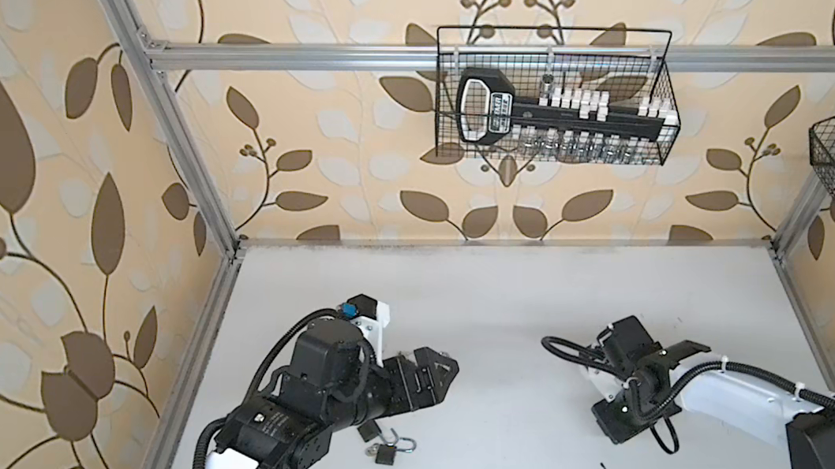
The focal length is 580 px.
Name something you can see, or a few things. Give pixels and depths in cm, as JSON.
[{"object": "back wire basket black", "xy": [505, 95], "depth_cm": 84.0}, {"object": "black tool rack with sockets", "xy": [570, 123], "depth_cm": 84.5}, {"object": "black padlock", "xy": [385, 455], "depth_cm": 92.5}]
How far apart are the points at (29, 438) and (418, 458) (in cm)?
52.1
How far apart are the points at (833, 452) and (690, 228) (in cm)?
82.8
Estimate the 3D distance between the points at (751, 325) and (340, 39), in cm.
88.5
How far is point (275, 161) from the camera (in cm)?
112.1
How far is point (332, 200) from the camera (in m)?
1.186
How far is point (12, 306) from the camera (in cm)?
69.6
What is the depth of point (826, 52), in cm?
93.2
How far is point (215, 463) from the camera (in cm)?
50.0
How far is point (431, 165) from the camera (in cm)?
110.7
